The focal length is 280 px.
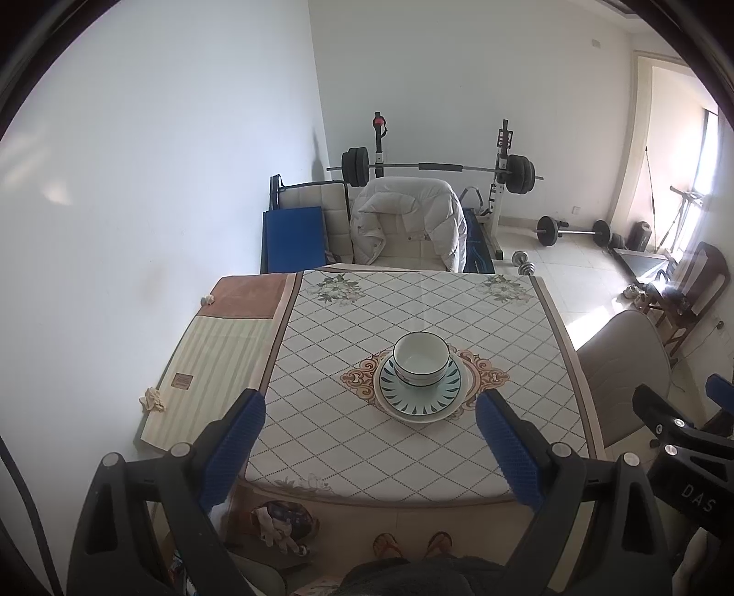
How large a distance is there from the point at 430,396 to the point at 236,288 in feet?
2.533

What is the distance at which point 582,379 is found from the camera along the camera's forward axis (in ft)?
1.925

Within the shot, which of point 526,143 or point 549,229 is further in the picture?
point 549,229

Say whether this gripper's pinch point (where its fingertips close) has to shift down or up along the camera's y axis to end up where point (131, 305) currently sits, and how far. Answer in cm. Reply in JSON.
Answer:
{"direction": "up", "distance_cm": 5.2}

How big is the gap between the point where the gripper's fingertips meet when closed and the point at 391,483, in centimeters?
47.6

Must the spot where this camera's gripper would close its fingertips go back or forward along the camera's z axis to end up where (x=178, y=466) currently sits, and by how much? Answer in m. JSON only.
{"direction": "back", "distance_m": 0.063}

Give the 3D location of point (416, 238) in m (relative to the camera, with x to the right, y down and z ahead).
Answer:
(0.246, -0.381, 1.417)

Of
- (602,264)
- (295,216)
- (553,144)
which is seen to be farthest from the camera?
(602,264)

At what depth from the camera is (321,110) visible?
1.956 metres

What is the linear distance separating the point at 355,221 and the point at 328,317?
74.8 centimetres

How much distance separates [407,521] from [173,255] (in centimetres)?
136.1

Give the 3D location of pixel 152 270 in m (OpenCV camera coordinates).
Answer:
(-0.643, -0.123, 0.643)

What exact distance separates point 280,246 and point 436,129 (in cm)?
171.2

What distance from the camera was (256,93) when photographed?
994mm

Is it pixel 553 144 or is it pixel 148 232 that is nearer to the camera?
pixel 148 232

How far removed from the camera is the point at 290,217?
4.403 ft

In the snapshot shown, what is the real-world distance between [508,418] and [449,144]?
253.6 centimetres

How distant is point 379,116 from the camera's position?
5.663 ft

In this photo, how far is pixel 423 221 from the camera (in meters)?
1.336

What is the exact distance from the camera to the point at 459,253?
54.97 inches

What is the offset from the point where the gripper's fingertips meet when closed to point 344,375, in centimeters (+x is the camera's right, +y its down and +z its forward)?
(-6.1, 12.2, 55.3)

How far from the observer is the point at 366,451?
54.3 centimetres

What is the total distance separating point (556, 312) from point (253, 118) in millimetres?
1514

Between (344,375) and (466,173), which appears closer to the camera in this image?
(344,375)

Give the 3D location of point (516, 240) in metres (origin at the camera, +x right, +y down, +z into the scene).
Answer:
(1.384, -0.679, 2.339)

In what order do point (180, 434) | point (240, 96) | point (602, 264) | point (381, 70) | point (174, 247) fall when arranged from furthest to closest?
point (602, 264) > point (381, 70) > point (240, 96) > point (174, 247) > point (180, 434)

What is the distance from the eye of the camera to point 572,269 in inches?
78.86
